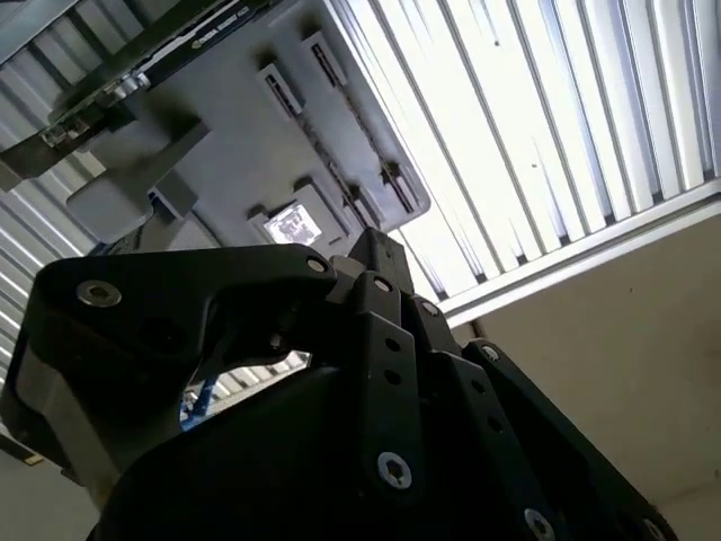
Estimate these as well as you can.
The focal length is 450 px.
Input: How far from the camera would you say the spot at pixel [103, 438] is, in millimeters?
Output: 68 millimeters.
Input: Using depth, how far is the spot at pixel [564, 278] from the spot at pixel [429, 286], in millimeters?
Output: 127 millimeters.
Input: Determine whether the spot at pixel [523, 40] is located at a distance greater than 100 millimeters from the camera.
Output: Yes.
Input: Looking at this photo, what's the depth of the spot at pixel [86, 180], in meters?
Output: 0.355 meters.
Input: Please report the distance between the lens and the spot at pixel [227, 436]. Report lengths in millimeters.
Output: 65 millimeters.
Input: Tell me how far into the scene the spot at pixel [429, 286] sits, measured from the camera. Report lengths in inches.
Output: 16.4 inches.
